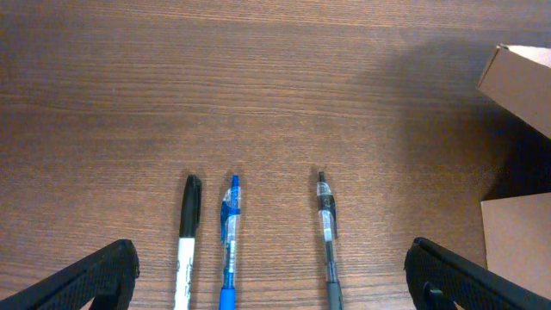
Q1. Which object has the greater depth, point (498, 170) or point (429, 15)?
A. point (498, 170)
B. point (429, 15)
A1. B

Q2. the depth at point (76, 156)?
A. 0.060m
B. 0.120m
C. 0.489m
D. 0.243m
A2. D

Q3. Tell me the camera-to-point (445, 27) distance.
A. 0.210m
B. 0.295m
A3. B

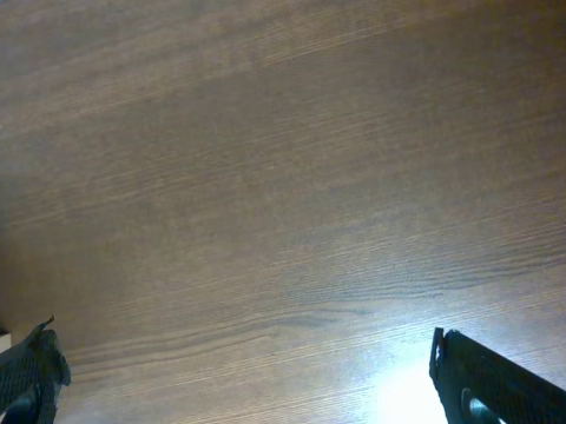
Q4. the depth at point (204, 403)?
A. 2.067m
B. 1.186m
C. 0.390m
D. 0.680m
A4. C

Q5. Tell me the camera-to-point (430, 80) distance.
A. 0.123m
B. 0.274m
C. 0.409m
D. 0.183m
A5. C

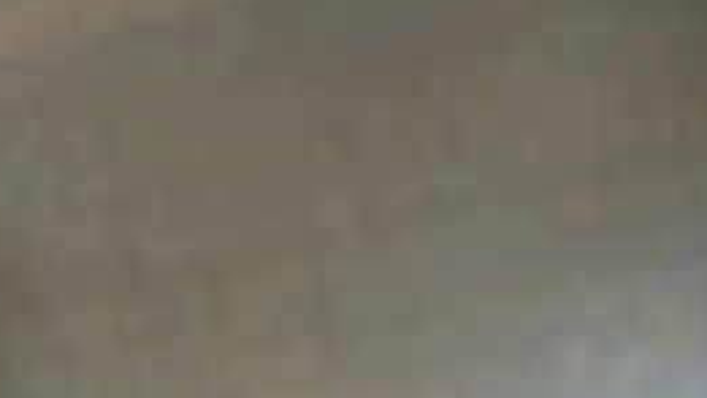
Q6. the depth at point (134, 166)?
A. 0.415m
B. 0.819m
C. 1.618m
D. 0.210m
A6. A

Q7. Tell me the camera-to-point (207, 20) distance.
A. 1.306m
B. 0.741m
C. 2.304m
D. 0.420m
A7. D

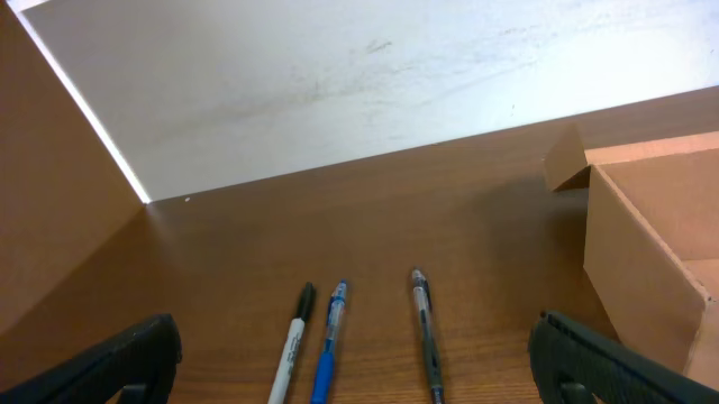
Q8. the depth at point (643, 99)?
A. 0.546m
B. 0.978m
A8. A

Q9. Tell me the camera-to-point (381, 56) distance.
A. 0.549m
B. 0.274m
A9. A

